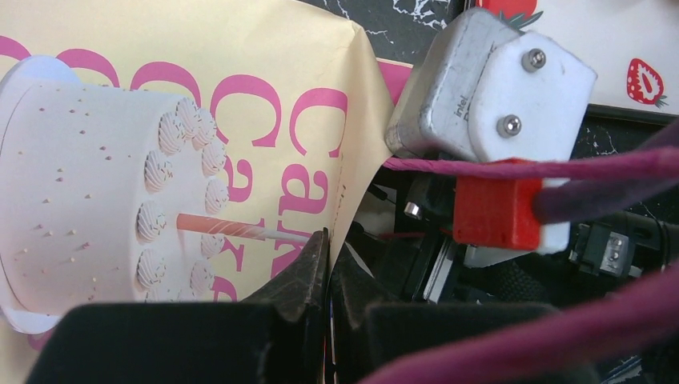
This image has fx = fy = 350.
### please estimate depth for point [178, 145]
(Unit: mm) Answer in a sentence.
As far as I can tell, point [178, 145] is 126 mm from the camera.

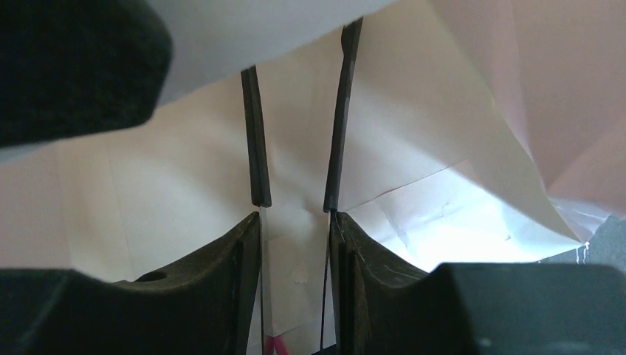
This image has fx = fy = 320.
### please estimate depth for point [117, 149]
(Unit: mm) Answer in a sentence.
As far as I can tell, point [117, 149] is 175 mm from the camera.

